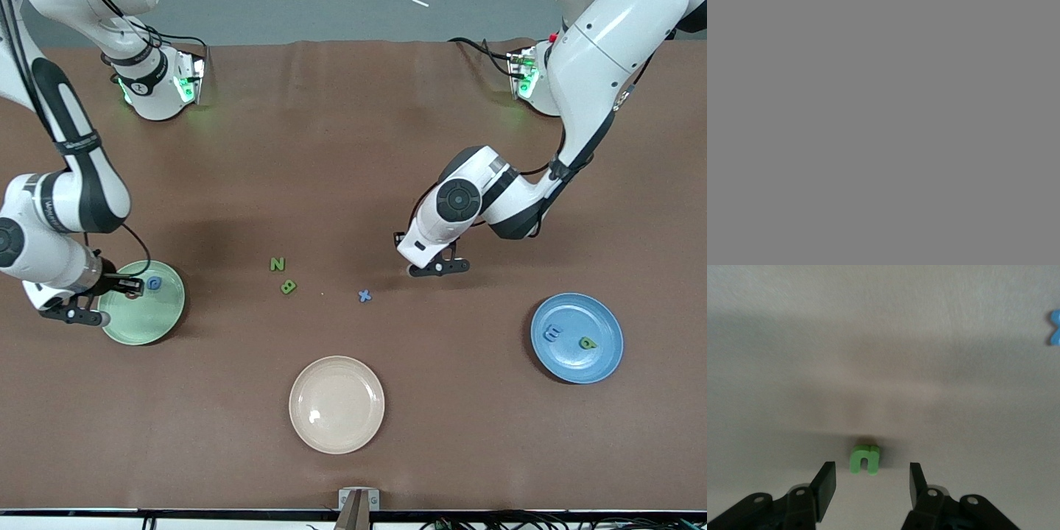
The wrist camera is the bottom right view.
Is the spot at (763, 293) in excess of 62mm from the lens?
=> Yes
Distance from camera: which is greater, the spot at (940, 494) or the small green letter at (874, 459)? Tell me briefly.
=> The small green letter at (874, 459), by depth.
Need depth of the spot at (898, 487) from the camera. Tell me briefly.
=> Estimated at 187mm.
